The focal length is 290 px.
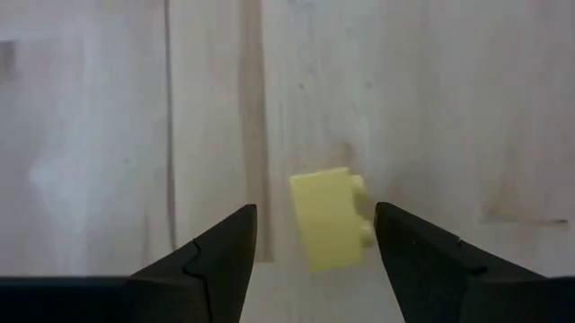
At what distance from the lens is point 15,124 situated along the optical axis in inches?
5.45

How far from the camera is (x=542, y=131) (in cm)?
11.7

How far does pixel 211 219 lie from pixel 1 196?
0.104 meters

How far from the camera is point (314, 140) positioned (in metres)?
0.125

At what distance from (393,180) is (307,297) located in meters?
0.061

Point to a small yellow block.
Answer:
(331, 220)

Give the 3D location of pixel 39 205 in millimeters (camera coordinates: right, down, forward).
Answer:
(-118, 19, 136)

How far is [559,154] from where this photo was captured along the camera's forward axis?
116mm

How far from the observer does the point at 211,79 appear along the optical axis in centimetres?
13.1

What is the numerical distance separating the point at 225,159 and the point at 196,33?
59 millimetres

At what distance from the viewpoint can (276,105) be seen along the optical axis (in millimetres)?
127

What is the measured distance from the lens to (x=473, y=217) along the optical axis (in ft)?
0.386

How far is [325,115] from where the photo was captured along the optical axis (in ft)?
0.410

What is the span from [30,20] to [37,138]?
0.058m

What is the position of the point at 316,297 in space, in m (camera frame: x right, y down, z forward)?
(0.011, 0.056, 0.122)
